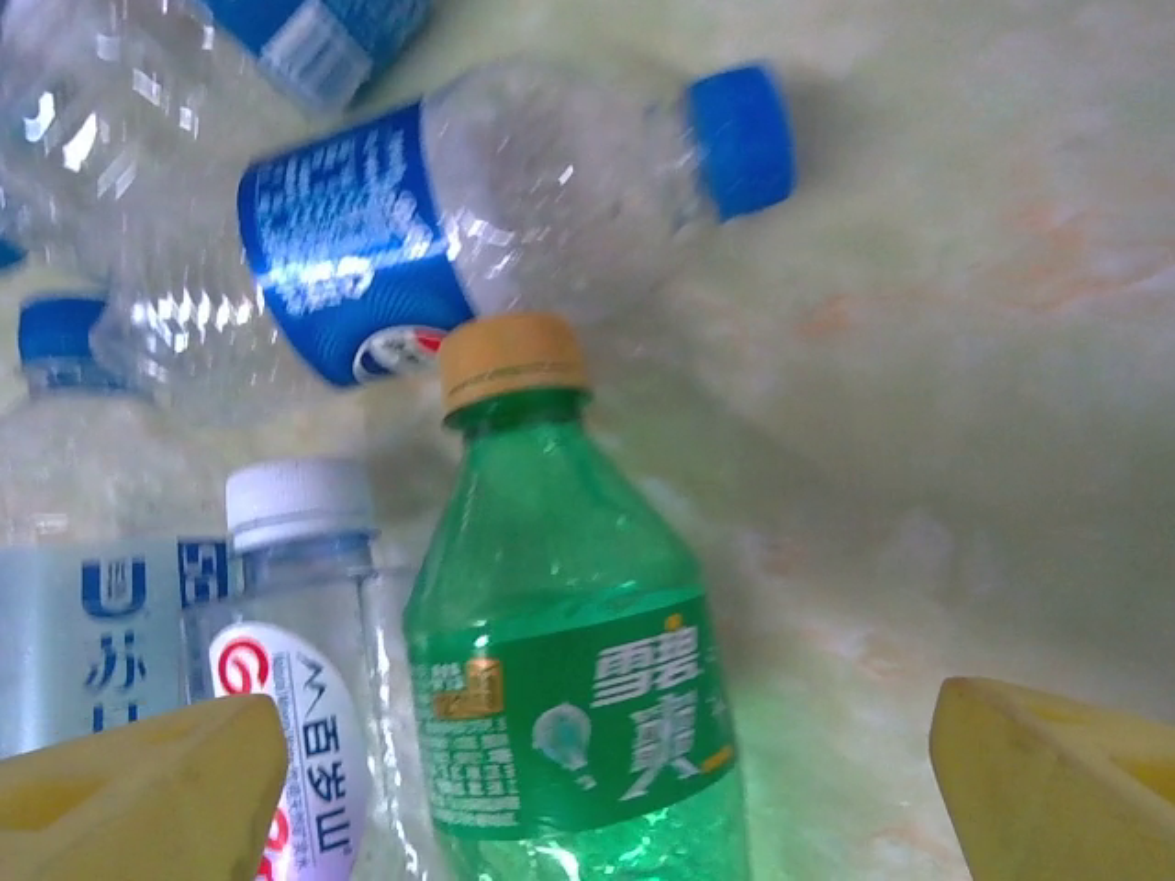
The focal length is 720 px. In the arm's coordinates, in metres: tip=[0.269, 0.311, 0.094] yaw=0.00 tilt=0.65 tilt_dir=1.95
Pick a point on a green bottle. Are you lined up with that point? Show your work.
Green bottle: pixel (581, 753)
Where the gripper would land if lowered straight down: (646, 688)
Error right in the image: about -0.010 m
Error up in the image: about -0.009 m
Image right, in the arm's axes = (cos(yaw), sin(yaw)) = (cos(0.00), sin(0.00)) = (1.000, 0.000)
Image up, in the arm's axes = (-sin(yaw), cos(yaw)) = (0.000, 1.000)
Move = error right * image right + error up * image up = -0.010 * (1.000, 0.000) + (-0.009) * (0.000, 1.000) = (-0.010, -0.009) m
Target = tip + move = (0.269, 0.311) + (-0.010, -0.009) = (0.259, 0.302) m
Distance to move = sqrt((-0.010)^2 + (-0.009)^2) = 0.013 m
Lined up (within 0.02 m)? 0.013 < 0.02, so yes
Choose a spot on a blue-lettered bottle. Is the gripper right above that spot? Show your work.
Blue-lettered bottle: pixel (112, 522)
Where the gripper would land if lowered straight down: (646, 688)
Error right in the image: about -0.126 m
Error up in the image: about 0.031 m
Image right, in the arm's axes = (cos(yaw), sin(yaw)) = (cos(0.00), sin(0.00)) = (1.000, 0.000)
Image up, in the arm's axes = (-sin(yaw), cos(yaw)) = (0.000, 1.000)
Move = error right * image right + error up * image up = -0.126 * (1.000, 0.000) + 0.031 * (0.000, 1.000) = (-0.126, 0.031) m
Target = tip + move = (0.269, 0.311) + (-0.126, 0.031) = (0.143, 0.342) m
Distance to move = sqrt((-0.126)^2 + 0.031^2) = 0.130 m
Lined up (within 0.02 m)? 0.130 >= 0.02, so no
